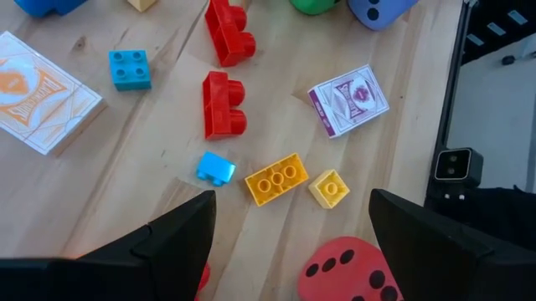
In terms of the image's left and right, which way does the pink-red die at (345, 275) go to reach the small orange card at (47, 101)?

left

I need to know whether the yellow block at (328, 188) is too wide for fingers that open to 0.02 metres. Is it?

yes

in the picture, is the small orange card at (47, 101) down or up relative to the pink-red die at (345, 275)?

up

The yellow block at (328, 188) is the goal: which vertical direction on screen gets the small orange card at (47, 101) there?

down

Toward which side of the frame must the small orange card at (47, 101) be moved to get to the yellow block at (328, 188)? Say left or right.

right

